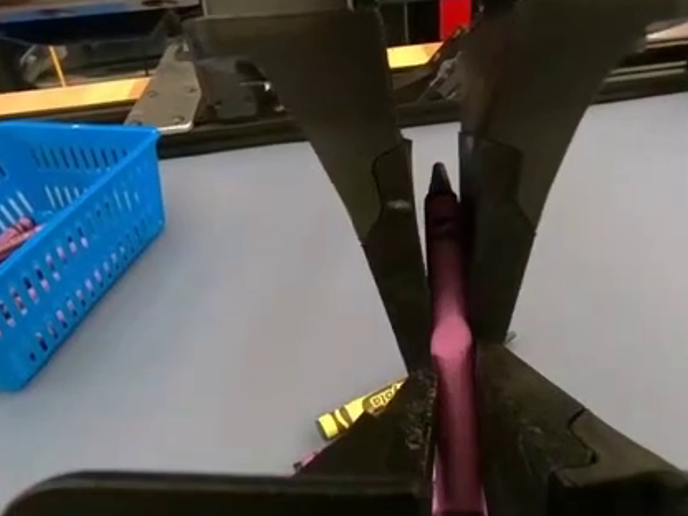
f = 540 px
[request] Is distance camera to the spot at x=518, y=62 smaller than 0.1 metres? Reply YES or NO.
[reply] YES
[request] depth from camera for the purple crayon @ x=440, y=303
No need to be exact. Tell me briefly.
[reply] Roughly 0.11 metres from the viewpoint.
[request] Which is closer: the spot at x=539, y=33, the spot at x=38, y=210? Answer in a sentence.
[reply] I'd say the spot at x=539, y=33.
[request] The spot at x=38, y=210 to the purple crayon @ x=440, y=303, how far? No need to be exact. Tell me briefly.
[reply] 0.32 metres
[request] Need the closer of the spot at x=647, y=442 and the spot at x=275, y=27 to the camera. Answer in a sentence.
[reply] The spot at x=275, y=27 is closest.
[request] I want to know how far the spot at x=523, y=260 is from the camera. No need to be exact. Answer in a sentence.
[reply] Its depth is about 0.10 metres.
